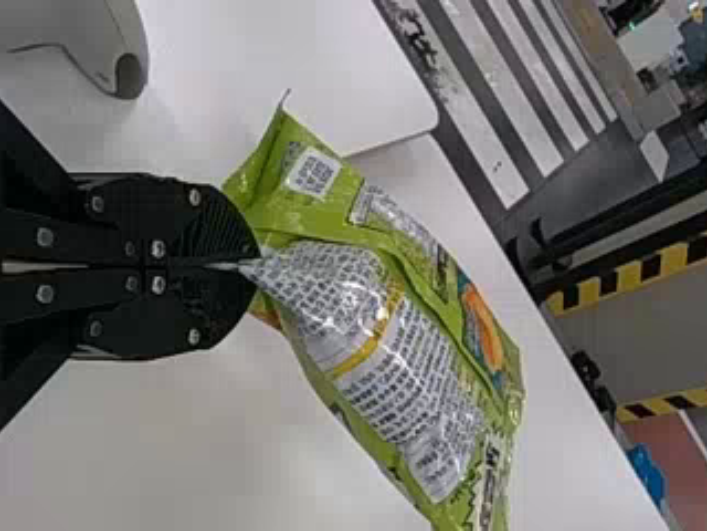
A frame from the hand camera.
the white table located at <193, 441> depth estimate ... 0.30 m.
sensor-to-surface at <149, 102> distance ... 0.32 m.
viewer distance to the surface at <489, 127> ... 2.62 m.
closer one (the surface at <228, 49>, the surface at <593, 295>) ... The surface at <228, 49>.
measured depth of the surface at <666, 40> ... 6.89 m.
the surface at <644, 443> depth estimate ... 2.32 m.
